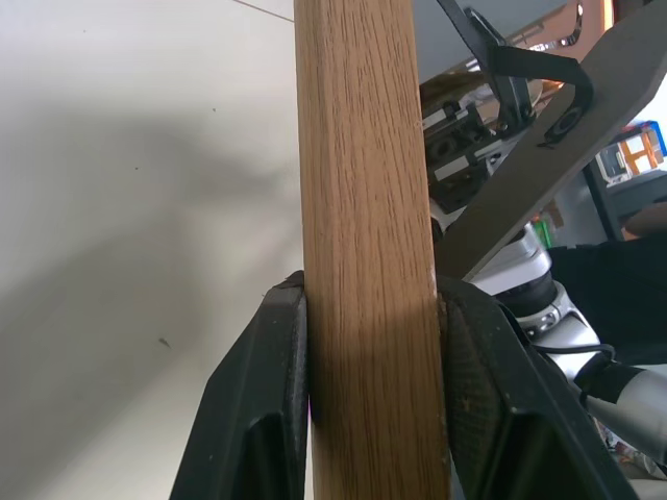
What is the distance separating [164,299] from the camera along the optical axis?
196mm

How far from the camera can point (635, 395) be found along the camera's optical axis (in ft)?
0.945

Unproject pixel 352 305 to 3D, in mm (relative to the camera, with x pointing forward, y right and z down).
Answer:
(75, 3, 10)

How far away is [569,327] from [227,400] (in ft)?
1.067

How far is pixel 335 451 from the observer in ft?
0.245

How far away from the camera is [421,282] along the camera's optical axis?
7.8cm

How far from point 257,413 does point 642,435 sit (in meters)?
0.335

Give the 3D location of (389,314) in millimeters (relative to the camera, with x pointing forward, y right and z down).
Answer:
(75, 10, 11)

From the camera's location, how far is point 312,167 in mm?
91

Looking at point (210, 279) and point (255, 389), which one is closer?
point (255, 389)

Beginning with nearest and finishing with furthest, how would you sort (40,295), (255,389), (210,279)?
(255,389) → (40,295) → (210,279)

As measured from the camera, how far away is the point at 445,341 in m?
0.079

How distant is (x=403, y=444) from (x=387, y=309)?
24 mm

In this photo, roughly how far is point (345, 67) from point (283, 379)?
0.067m

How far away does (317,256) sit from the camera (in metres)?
0.082

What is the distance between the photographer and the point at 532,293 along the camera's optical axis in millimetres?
299

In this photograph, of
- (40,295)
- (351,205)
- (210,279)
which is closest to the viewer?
(351,205)

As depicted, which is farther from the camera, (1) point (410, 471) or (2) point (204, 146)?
(2) point (204, 146)

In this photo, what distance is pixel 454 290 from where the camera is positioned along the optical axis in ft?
0.275

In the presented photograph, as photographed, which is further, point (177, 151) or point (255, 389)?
point (177, 151)

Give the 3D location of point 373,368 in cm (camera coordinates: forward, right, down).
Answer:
(7.3, 0.7, 2.1)

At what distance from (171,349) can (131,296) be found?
3.1 centimetres

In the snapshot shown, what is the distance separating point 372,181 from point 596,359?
0.317 metres
